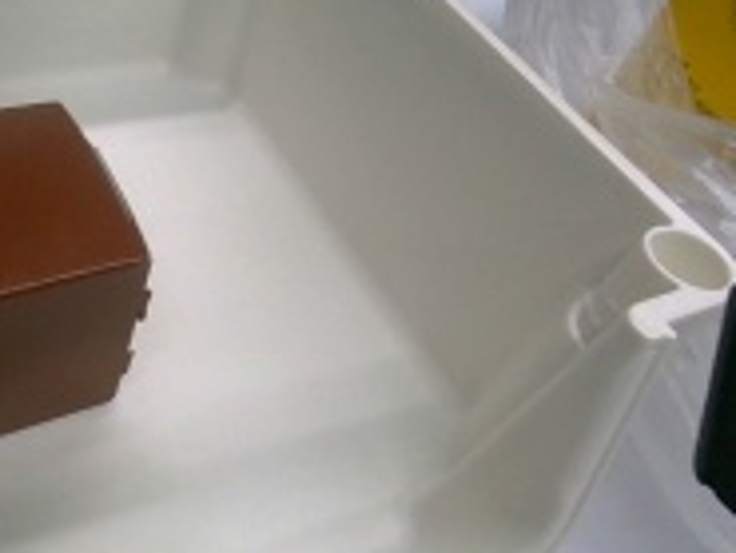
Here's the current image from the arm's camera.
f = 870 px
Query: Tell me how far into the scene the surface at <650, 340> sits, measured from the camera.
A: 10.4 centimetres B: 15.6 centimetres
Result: B
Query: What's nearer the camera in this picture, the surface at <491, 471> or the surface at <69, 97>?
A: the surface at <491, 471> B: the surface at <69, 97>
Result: A
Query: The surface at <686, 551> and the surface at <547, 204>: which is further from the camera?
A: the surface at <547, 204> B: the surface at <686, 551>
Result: B
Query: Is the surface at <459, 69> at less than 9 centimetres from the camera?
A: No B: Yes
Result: A
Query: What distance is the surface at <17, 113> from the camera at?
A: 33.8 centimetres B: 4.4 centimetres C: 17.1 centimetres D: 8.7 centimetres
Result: C
